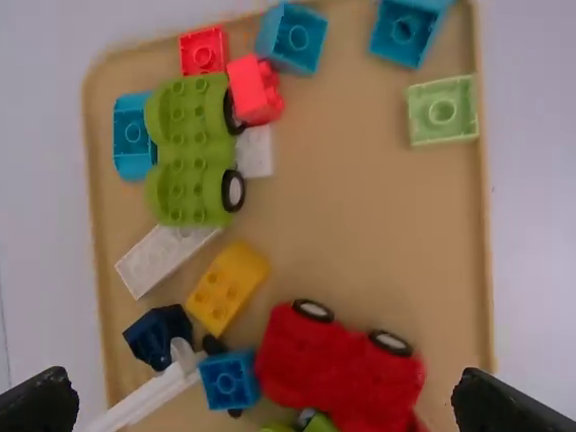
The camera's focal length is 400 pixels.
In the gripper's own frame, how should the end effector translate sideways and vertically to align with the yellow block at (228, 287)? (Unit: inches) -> It's 0.8 inches left and 2.5 inches down.
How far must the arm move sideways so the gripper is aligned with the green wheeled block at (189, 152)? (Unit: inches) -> Looks like 1.8 inches left.
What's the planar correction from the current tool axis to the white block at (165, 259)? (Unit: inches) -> It's 2.6 inches left and 2.3 inches down in the gripper's frame.
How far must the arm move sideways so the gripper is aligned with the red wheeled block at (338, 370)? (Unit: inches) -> Looks like 1.7 inches right.
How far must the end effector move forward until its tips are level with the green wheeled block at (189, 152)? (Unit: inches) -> I'd say 7.2 inches.
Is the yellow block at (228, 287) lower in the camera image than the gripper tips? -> No.
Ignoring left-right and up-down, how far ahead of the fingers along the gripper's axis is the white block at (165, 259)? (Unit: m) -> Approx. 0.176 meters.
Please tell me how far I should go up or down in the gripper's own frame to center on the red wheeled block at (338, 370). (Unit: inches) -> Shift 3.6 inches down.
